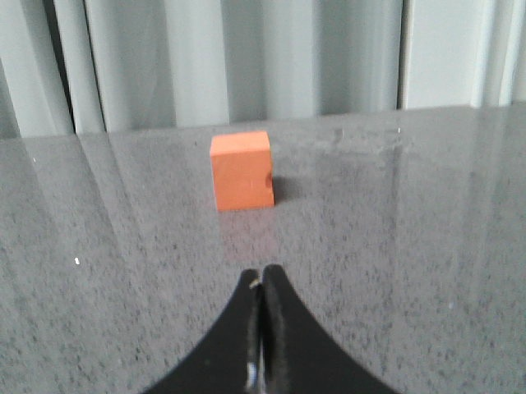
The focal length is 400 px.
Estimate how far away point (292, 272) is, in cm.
30.8
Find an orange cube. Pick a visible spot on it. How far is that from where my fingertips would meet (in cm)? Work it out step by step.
Where the fingertips would meet: pixel (270, 298), depth ~ 11.7 cm
Orange cube: pixel (242, 170), depth ~ 39.8 cm
Forward = object depth - fingertip depth = 39.8 - 11.7 = 28.1 cm
Right of the fingertips ~ -2.1 cm
Down from the fingertips ~ -4.9 cm
Distance = sqrt(forward**2 + right**2 + down**2) = sqrt(28.1**2 + (-2.1)**2 + (-4.9)**2) = 28.6 cm
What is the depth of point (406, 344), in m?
0.238
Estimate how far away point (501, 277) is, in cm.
28.6
